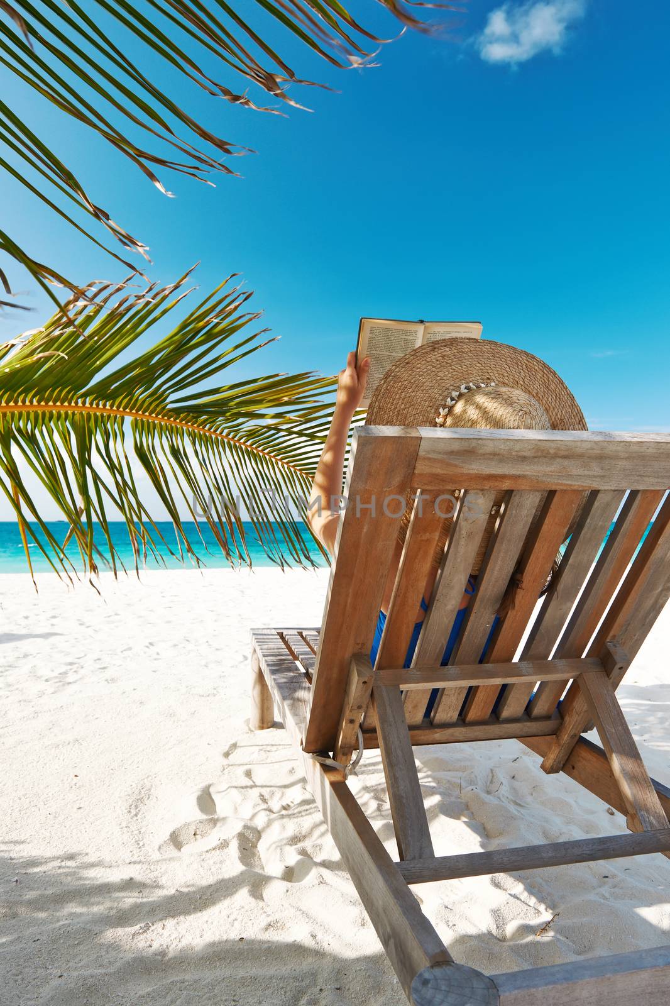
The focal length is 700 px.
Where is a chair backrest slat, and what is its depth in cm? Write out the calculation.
Position in the image: (358, 573)
Endpoints: (313, 751), (391, 434)
Size in pixels = sqrt((391 - 313)^2 + (751 - 434)^2) = 326 px
Physical size ≈ 51.3 cm
Depth = focal length * physical size / size in pixels = 700 * 51.3 / 326 = 110.2 cm
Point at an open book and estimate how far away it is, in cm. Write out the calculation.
Position in the image: (401, 342)
Endpoints: (356, 357), (478, 321)
Size in pixels = sqrt((478 - 356)^2 + (357 - 321)^2) = 127 px
Physical size ≈ 27.9 cm
Depth = focal length * physical size / size in pixels = 700 * 27.9 / 127 = 153.8 cm
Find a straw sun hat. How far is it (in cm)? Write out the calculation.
Position in the image: (473, 398)
Endpoints: (368, 407), (571, 397)
Size in pixels = sqrt((571 - 368)^2 + (407 - 397)^2) = 203 px
Physical size ≈ 37.4 cm
Depth = focal length * physical size / size in pixels = 700 * 37.4 / 203 = 129.0 cm
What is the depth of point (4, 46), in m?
0.676
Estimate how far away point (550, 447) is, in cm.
103.3
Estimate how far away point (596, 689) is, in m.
1.335
